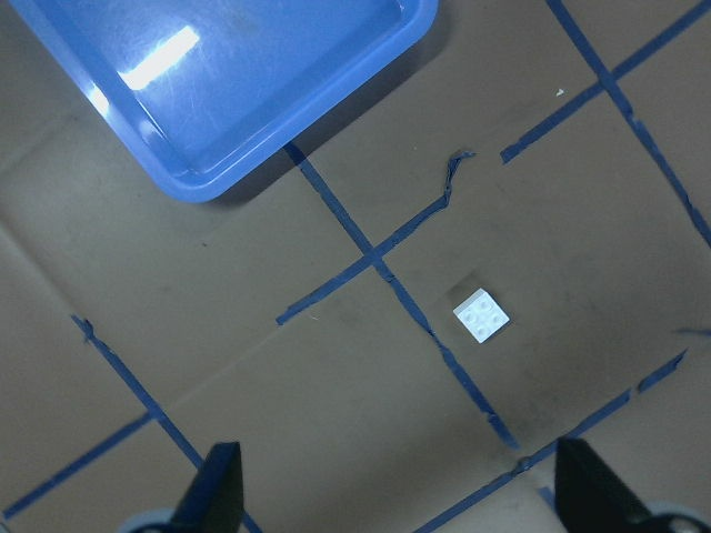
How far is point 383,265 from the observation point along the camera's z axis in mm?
444

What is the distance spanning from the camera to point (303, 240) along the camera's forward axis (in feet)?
1.446

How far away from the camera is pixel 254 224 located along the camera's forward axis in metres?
0.439

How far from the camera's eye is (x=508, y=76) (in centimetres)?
41.9

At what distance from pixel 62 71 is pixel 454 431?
17.89 inches

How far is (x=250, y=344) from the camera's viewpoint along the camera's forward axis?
0.455m

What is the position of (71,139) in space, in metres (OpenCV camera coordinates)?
(-0.239, -0.106, 0.431)

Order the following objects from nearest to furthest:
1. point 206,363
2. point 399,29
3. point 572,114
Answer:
point 399,29 → point 572,114 → point 206,363

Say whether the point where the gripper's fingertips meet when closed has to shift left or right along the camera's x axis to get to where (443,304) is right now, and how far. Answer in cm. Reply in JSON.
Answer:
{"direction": "right", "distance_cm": 6.3}

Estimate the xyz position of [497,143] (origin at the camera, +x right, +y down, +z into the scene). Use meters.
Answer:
(0.115, -0.102, 0.428)

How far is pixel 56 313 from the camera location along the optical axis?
452 mm

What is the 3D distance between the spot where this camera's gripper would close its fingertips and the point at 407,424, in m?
0.318

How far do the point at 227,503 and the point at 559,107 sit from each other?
1.317ft

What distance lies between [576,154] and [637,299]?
137 mm

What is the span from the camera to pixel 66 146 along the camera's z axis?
1.417ft

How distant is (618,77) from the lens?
419mm

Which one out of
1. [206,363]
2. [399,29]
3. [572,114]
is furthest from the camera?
[206,363]

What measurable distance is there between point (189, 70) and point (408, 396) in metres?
0.333

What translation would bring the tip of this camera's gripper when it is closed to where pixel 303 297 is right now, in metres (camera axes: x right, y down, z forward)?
(-0.059, -0.031, 0.288)

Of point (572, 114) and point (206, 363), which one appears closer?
point (572, 114)

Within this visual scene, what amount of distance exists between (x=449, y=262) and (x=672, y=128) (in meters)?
0.213

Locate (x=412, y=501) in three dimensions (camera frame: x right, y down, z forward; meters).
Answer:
(0.051, 0.217, 0.476)

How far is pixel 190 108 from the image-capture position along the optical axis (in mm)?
425

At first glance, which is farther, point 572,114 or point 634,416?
point 634,416

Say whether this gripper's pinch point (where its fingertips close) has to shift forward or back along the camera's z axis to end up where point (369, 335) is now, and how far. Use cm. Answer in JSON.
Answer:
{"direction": "forward", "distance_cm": 29.3}

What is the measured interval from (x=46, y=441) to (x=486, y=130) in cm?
47.8

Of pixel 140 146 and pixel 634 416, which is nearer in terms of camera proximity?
pixel 140 146
